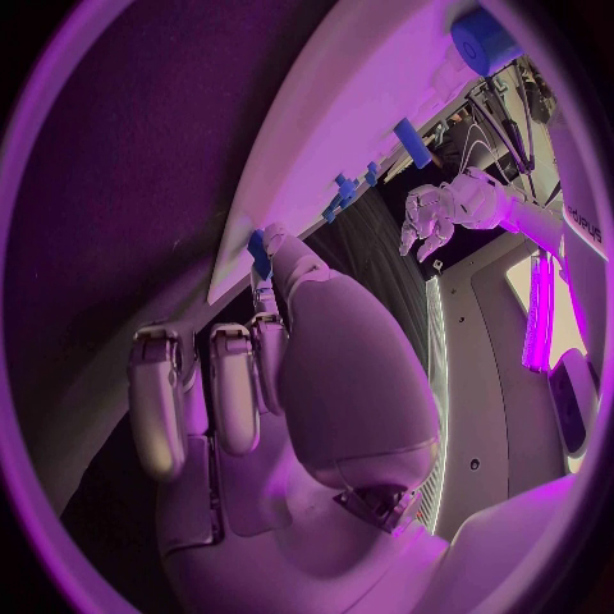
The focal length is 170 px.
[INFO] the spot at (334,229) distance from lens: 0.96 metres
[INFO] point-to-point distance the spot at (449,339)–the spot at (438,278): 1.44 metres
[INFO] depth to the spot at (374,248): 1.34 metres
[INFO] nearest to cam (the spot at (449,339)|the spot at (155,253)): The spot at (155,253)
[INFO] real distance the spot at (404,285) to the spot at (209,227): 1.99 metres
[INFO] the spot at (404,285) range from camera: 1.69 metres
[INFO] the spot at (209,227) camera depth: 0.08 metres
